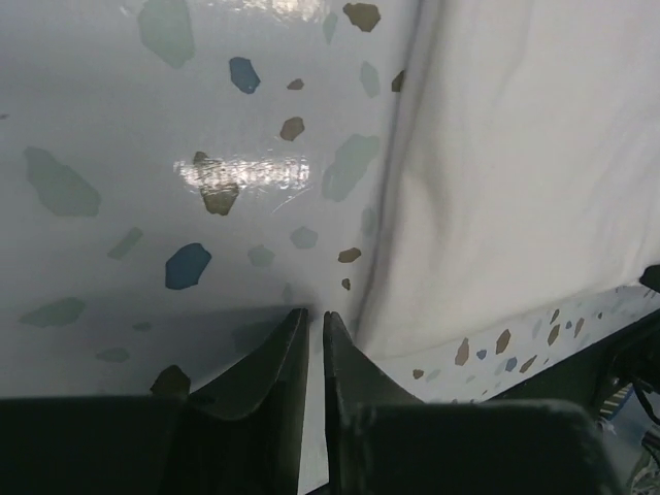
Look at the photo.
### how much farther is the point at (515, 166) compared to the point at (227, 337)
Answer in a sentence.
Relative to the point at (227, 337), the point at (515, 166) is further back by 4.2 centimeters.

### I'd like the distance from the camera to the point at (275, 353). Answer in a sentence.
The point at (275, 353) has a depth from the camera of 10.9 centimeters.

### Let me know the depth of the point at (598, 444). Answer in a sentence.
Relative to the camera, the point at (598, 444) sits at a depth of 3.2 centimeters.

